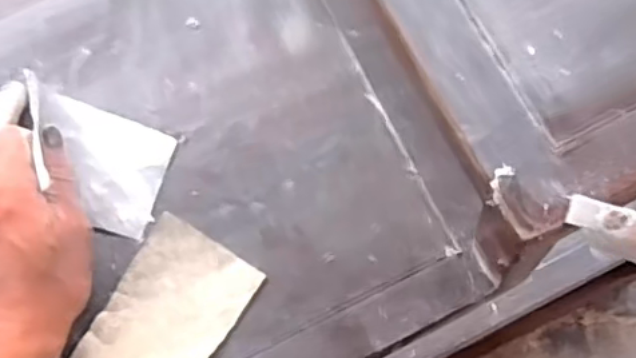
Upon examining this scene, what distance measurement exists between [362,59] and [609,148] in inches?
7.74

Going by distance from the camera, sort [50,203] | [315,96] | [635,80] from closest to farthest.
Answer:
1. [635,80]
2. [50,203]
3. [315,96]

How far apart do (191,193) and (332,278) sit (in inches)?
3.99

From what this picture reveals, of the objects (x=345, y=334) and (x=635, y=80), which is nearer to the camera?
(x=635, y=80)

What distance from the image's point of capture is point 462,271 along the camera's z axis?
0.44 metres

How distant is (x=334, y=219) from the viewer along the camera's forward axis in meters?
0.46

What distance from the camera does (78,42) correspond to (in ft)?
1.67

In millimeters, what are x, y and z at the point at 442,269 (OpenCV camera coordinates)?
(74, 53, 441)

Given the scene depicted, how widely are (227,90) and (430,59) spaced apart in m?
0.17

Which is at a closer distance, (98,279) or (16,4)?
(98,279)

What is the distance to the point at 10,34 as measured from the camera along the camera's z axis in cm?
51.3

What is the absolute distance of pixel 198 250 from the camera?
455mm

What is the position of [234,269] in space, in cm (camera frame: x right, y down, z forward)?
(-4.9, 5.4, 45.3)

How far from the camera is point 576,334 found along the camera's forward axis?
1668mm

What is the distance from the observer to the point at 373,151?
1.543 feet

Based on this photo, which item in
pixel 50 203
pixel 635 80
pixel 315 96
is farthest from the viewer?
pixel 315 96

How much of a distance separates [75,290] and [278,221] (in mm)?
121

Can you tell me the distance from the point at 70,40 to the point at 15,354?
8.38 inches

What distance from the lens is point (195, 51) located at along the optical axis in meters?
0.50

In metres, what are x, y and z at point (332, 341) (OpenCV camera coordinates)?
(0.008, 0.093, 0.434)

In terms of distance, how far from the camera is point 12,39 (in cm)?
51.2

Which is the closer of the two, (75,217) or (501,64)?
(501,64)

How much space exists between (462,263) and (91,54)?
0.27 m
